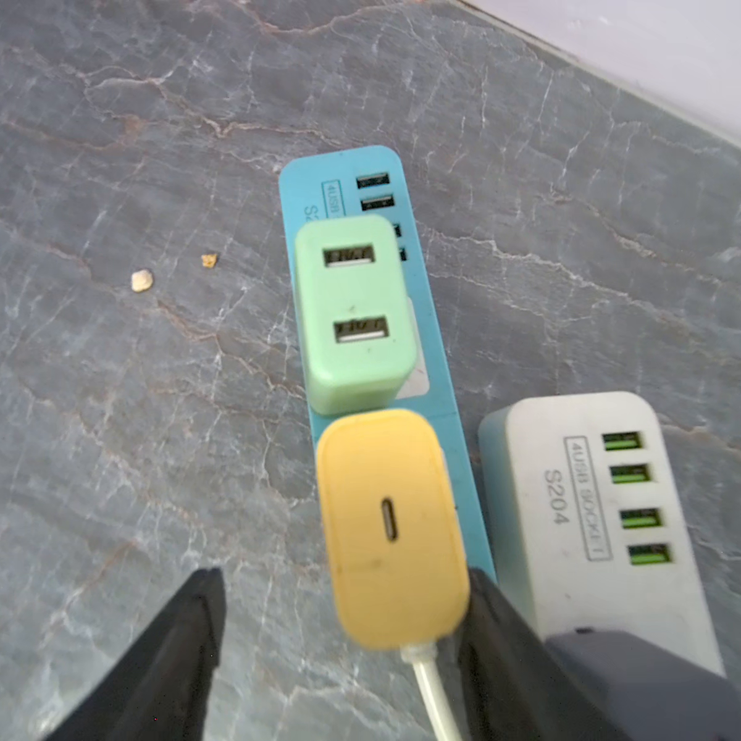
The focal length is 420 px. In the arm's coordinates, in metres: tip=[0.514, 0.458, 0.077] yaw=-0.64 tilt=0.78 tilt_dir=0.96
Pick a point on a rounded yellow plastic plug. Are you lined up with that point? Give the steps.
Rounded yellow plastic plug: pixel (384, 526)
Spot straight below the gripper: (333, 600)
Error right in the image ≈ 0.011 m
Error up in the image ≈ 0.016 m
Image right, in the arm's axes = (cos(yaw), sin(yaw)) = (cos(-0.64), sin(-0.64)) = (0.802, -0.597)
Image up, in the arm's axes = (-sin(yaw), cos(yaw)) = (0.597, 0.802)
Move = error right · image right + error up · image up = 0.011 · (0.802, -0.597) + 0.016 · (0.597, 0.802) = (0.018, 0.006) m
New position = tip + move = (0.514, 0.458) + (0.018, 0.006) = (0.532, 0.464) m
Length of the move = √(0.018² + 0.006²) = 0.019 m
Lined up (within 0.02 m)? 0.019 < 0.02, so yes
